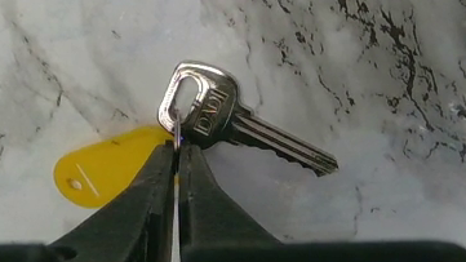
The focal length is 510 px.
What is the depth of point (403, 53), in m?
0.13
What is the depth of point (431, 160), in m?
0.13
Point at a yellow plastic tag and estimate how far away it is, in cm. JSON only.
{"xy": [93, 174], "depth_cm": 16.6}
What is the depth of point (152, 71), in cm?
15.0
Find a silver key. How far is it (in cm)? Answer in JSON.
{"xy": [216, 118], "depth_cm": 14.6}
